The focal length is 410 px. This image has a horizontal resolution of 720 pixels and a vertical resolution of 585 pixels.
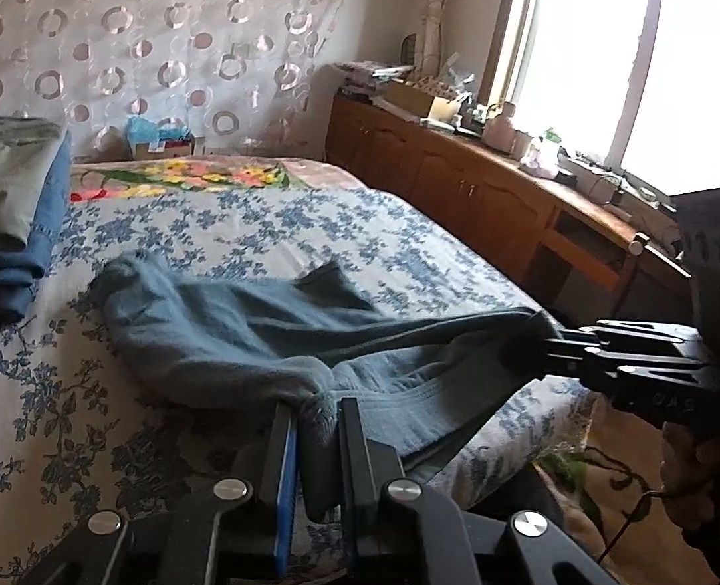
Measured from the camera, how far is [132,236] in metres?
0.387

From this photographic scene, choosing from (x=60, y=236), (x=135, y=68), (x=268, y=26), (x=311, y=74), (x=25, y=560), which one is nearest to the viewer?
(x=25, y=560)

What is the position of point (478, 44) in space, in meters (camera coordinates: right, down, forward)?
(0.646, -1.293, 1.820)

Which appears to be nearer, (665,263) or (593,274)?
(665,263)

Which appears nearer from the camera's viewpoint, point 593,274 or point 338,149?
point 593,274

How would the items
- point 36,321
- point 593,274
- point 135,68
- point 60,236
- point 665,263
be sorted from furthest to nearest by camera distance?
point 135,68, point 593,274, point 665,263, point 60,236, point 36,321

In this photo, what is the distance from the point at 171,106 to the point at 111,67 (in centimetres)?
38.0

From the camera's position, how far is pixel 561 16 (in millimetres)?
1543

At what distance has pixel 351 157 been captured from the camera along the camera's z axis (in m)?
2.164

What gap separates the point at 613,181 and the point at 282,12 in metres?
1.729

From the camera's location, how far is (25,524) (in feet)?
0.440

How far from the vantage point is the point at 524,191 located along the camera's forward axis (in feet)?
4.702

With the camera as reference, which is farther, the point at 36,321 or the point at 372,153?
the point at 372,153

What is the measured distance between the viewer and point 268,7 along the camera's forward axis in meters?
1.678

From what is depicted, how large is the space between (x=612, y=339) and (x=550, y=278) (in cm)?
150.5

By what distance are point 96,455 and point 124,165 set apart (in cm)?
130.1

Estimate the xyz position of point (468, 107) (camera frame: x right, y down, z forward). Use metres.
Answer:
(0.571, -0.946, 1.926)

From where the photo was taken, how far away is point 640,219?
1.351 meters

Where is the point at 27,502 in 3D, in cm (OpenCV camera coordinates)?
(-17.3, 11.1, 14.4)

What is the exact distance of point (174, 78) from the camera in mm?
1663

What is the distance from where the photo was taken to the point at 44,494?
153 mm

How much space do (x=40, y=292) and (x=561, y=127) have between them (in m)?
2.092

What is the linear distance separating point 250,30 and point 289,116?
53.0 centimetres
